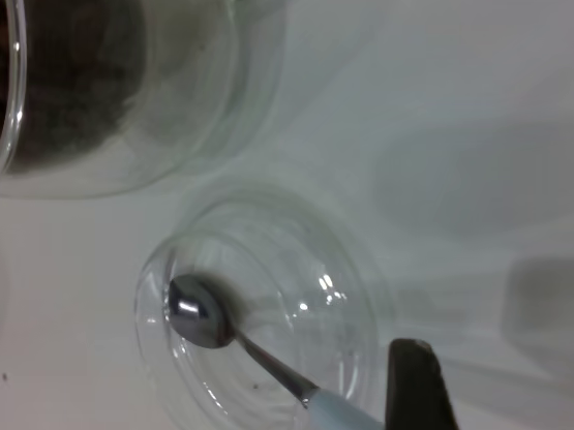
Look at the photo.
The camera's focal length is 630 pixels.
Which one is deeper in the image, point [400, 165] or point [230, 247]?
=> Point [230, 247].
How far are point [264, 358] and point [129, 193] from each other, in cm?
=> Roughly 9.0 cm.
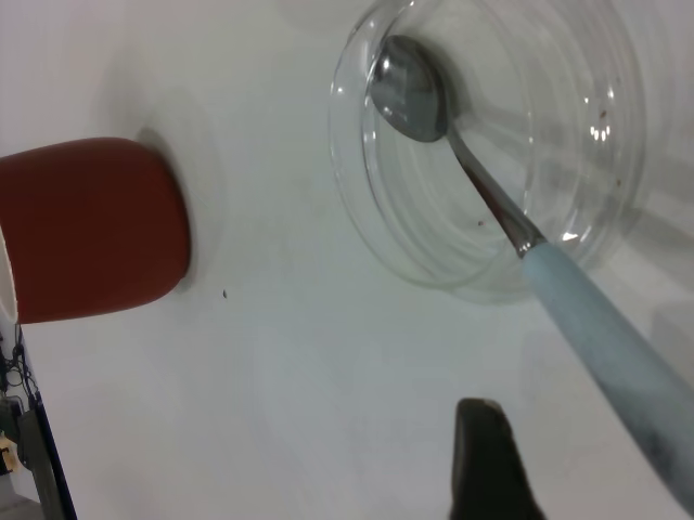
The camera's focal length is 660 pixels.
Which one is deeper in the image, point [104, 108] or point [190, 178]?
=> Point [104, 108].
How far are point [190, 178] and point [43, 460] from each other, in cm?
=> Roughly 120.5 cm.
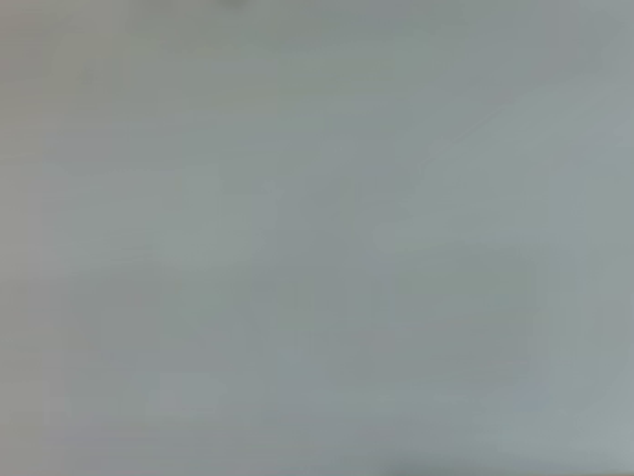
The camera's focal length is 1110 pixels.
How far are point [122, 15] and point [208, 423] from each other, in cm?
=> Roughly 16.6 cm.
